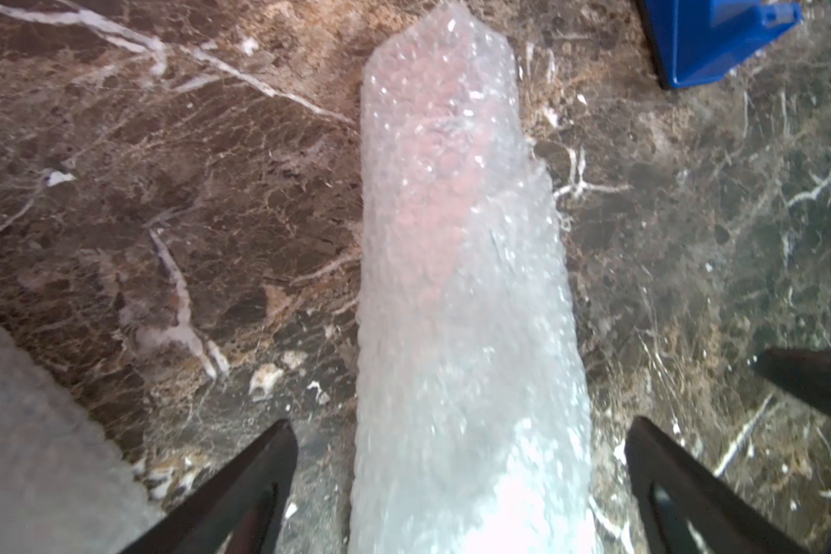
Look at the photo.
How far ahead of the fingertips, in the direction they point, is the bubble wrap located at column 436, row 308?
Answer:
approx. 3.6 centimetres
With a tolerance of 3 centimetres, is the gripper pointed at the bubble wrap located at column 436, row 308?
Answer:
yes
